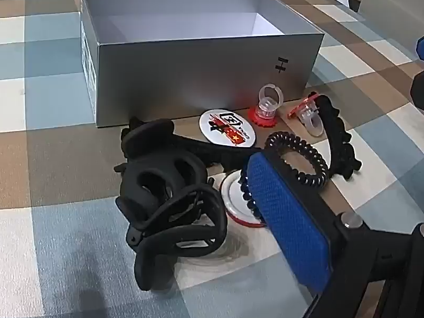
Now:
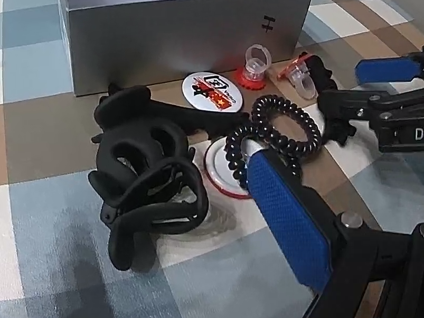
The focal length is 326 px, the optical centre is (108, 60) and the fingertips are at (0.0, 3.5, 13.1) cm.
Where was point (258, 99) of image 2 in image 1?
[270, 136]
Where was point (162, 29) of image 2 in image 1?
[182, 67]
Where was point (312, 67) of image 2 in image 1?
[321, 106]
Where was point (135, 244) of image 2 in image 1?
[156, 266]
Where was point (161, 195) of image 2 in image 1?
[182, 221]
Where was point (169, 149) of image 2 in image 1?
[189, 179]
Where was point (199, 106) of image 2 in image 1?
[215, 141]
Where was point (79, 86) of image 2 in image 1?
[101, 117]
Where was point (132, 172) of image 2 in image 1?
[155, 200]
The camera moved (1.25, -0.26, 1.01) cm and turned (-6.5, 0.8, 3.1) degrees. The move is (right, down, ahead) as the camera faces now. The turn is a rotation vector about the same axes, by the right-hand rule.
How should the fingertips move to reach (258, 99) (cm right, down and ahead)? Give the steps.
Match in image 1: (270, 136)
Lens distortion: too large to triangulate
Depth by eye ≈ 19.0 cm
Right of the camera ≈ 9.5 cm
Down from the camera ≈ 2.5 cm
From the fingertips = (right, down, depth) − fingertips = (9.5, 2.5, 19.0) − (0.0, 3.5, 13.1) = (9.5, -1.0, 5.9) cm
Would the fingertips close on that exact spot? no
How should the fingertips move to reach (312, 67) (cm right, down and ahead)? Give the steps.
Match in image 1: (321, 106)
Lens distortion: too large to triangulate
Depth by eye ≈ 21.4 cm
Right of the camera ≈ 15.6 cm
Down from the camera ≈ 0.5 cm
From the fingertips = (right, down, depth) − fingertips = (15.6, 0.5, 21.4) − (0.0, 3.5, 13.1) = (15.6, -3.0, 8.3) cm
Would the fingertips close on that exact spot? no
